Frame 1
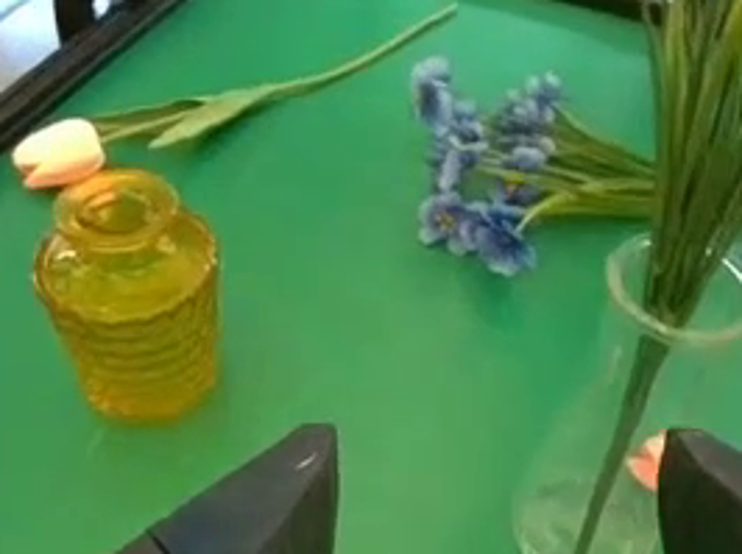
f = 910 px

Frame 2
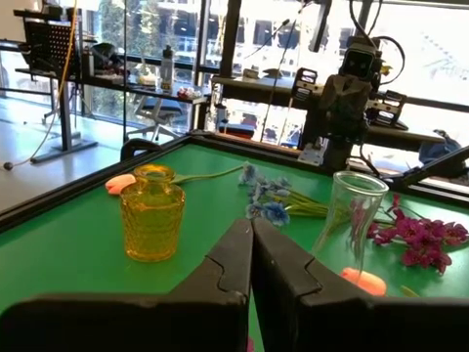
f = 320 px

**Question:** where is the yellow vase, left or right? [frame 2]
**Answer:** left

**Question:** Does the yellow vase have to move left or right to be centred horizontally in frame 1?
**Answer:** right

